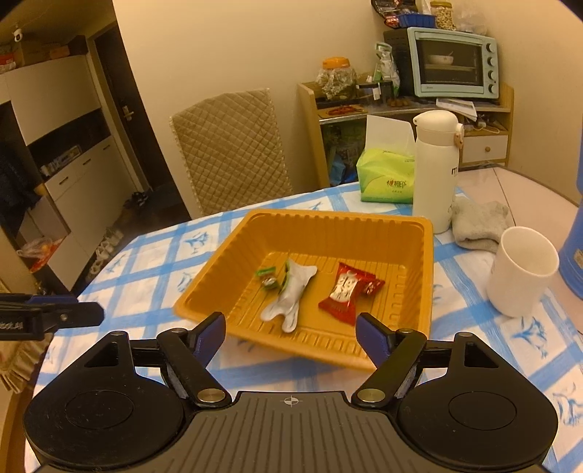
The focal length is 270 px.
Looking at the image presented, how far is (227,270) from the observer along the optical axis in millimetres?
366

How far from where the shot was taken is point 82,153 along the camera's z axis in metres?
1.891

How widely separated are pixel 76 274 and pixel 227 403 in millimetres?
2444

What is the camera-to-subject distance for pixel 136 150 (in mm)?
2676

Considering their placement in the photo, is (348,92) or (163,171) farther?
(163,171)

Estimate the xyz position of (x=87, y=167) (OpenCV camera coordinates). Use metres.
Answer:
(-1.929, -0.791, 1.942)

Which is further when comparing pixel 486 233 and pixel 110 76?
pixel 110 76

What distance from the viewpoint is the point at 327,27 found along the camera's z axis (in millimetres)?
900

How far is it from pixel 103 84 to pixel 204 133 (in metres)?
2.390

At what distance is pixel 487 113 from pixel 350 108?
2.213 feet

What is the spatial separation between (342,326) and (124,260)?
493 millimetres

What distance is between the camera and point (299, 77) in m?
1.052

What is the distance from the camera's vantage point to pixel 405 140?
1.374 feet

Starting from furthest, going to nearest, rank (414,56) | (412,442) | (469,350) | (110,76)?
(110,76), (414,56), (469,350), (412,442)

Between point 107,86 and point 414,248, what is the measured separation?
132.61 inches

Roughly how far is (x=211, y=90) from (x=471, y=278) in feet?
4.081

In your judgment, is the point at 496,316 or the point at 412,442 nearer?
the point at 412,442

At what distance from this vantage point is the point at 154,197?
2.828 metres

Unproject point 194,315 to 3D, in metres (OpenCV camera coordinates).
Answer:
(-0.107, 0.070, 0.281)

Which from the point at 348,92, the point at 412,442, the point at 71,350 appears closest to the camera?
the point at 412,442

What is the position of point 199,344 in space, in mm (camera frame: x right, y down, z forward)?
(-35, 35, 96)

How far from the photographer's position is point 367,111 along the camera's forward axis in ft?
2.763

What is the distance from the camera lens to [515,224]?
0.366m
